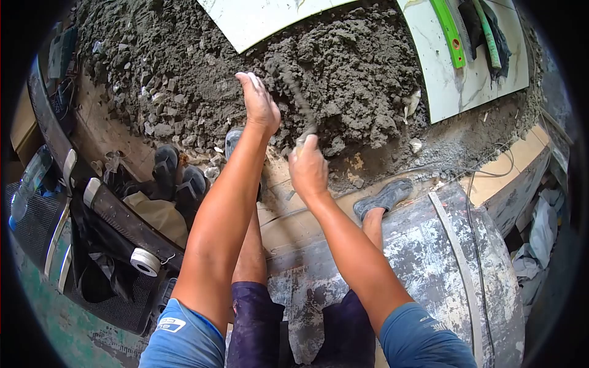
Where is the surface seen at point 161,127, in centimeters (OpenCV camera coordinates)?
(-44.0, -20.0, 48.9)

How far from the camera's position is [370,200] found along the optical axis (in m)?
0.705

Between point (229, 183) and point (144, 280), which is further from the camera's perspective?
point (144, 280)

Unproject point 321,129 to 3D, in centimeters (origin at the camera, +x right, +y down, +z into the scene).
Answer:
(7.1, -14.9, 46.7)

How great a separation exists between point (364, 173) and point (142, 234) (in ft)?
2.327

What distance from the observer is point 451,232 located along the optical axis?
566 mm

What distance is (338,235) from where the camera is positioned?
33.5cm

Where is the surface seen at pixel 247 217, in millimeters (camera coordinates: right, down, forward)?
(-74, 47, 288)

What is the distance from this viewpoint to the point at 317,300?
76.5 centimetres

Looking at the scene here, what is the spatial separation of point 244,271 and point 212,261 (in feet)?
0.905

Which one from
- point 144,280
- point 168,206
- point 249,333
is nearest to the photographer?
point 249,333

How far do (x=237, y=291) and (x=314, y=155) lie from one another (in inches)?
15.68

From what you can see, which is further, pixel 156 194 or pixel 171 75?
pixel 156 194

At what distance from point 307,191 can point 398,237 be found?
24.10 inches

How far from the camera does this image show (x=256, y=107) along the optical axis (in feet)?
0.968

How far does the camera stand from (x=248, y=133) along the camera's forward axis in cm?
30.3

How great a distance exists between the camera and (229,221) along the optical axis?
0.255 meters

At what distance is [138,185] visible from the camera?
25.73 inches

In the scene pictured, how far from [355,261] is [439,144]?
0.580m

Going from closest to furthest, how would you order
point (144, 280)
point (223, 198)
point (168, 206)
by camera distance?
1. point (223, 198)
2. point (144, 280)
3. point (168, 206)

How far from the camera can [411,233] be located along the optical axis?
0.701 metres

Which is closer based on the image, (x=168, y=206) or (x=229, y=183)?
(x=229, y=183)

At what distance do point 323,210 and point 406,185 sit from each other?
475 mm
